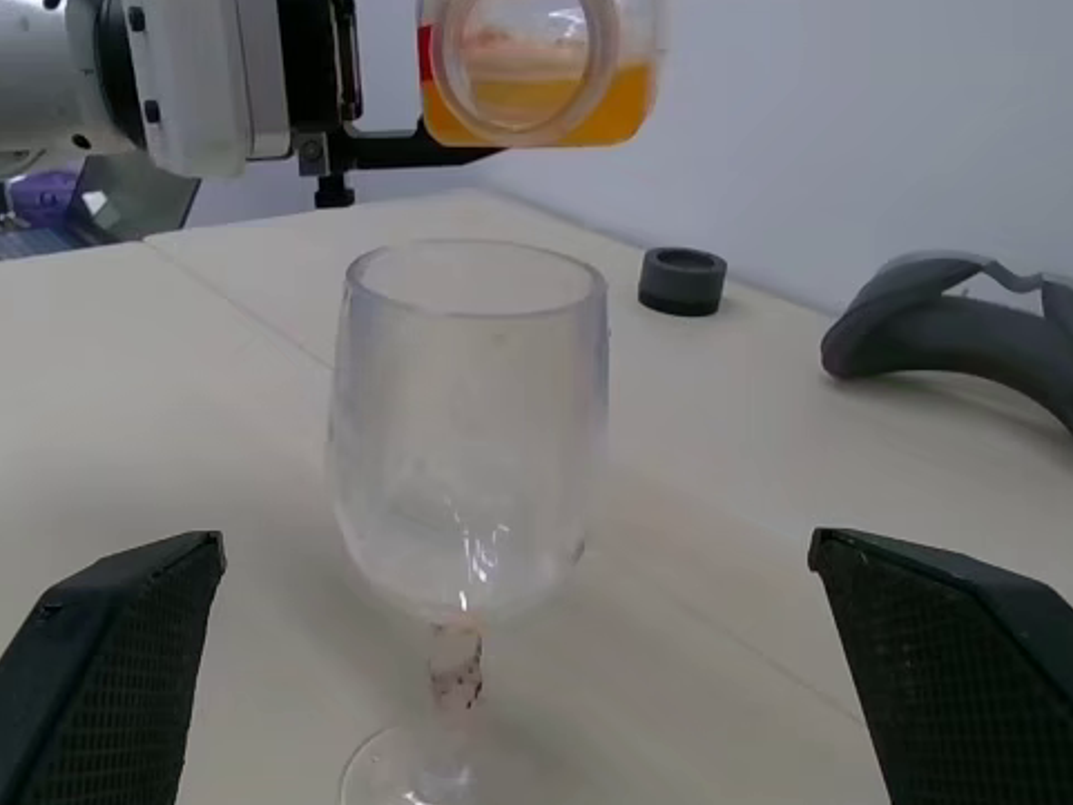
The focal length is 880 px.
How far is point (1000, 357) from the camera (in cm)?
49.7
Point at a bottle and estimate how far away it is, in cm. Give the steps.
Position in the image: (494, 74)
Opposite edges: (420, 44), (659, 44)
Span in the image = 659 - 420 = 239 px
Actual span ≈ 5.3 cm
Depth = focal length · actual span / span in the image = 880 · 5.3 / 239 = 19.5 cm
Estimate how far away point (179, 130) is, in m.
0.235
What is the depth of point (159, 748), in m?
0.080
